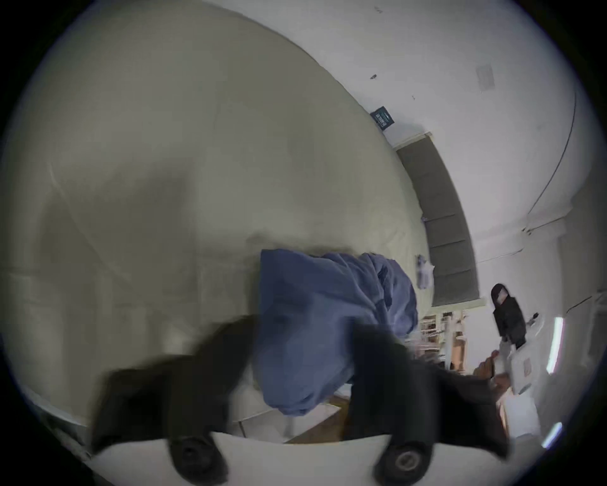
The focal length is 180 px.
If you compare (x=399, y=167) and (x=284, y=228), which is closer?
(x=284, y=228)

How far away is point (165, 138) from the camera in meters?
0.106

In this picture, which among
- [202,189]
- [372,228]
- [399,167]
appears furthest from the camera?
[399,167]

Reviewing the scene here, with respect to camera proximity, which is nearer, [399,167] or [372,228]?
[372,228]

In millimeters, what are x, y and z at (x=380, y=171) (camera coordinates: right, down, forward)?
(266, -250, 552)

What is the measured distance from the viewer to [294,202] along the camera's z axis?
0.203m

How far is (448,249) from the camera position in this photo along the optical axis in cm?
77.3

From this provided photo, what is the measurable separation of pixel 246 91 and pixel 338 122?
0.964 ft

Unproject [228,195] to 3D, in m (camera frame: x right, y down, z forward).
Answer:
(-0.066, -0.042, 0.144)

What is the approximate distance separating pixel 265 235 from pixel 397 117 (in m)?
1.330

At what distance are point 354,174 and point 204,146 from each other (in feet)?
1.032

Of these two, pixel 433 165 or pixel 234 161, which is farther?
pixel 433 165

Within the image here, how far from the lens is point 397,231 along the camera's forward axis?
1.665ft

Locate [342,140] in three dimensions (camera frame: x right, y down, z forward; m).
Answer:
(0.092, -0.246, 0.375)

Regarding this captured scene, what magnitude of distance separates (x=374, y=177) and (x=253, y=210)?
0.428 metres

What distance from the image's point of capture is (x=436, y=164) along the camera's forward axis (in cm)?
88.8

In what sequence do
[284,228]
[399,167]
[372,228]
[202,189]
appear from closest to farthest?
[202,189], [284,228], [372,228], [399,167]

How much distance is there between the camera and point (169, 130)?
109mm

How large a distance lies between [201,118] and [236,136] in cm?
4.5

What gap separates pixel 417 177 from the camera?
969 millimetres

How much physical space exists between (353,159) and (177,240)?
397 mm

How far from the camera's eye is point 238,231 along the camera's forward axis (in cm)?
14.4

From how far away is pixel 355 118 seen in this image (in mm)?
561
